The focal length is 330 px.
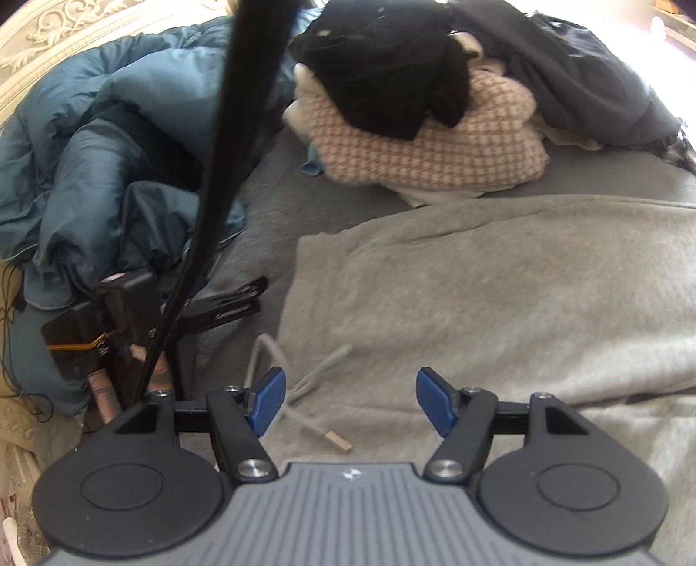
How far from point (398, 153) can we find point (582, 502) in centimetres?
34.5

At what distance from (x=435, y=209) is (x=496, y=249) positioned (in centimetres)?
7.7

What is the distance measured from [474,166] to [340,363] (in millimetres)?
233

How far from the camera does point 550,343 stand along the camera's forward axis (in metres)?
0.204

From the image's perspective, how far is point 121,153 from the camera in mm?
357

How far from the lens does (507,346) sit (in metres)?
0.217

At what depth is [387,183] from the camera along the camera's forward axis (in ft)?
1.167

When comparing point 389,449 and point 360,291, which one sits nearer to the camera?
point 389,449

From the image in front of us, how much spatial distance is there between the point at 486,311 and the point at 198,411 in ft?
0.736

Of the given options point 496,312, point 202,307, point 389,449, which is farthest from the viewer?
point 202,307

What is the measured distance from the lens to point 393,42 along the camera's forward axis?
0.244m

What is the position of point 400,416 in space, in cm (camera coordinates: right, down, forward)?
(3.5, 8.0, 21.2)

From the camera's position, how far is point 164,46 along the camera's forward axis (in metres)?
0.467

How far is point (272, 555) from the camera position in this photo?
0.127 feet

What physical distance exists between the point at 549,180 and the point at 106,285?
1.588 feet

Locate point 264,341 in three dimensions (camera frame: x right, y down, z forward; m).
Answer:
(-0.080, 0.041, 0.299)

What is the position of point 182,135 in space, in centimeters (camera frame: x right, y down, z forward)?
(-26.2, -25.6, 41.8)

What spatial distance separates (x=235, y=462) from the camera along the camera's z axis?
2.48 inches

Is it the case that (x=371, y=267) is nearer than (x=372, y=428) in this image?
No

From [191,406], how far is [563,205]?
0.355 meters

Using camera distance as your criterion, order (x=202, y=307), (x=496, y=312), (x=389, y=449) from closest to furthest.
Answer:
(x=389, y=449), (x=496, y=312), (x=202, y=307)

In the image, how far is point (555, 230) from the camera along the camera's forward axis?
0.854 feet

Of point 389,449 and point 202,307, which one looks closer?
point 389,449
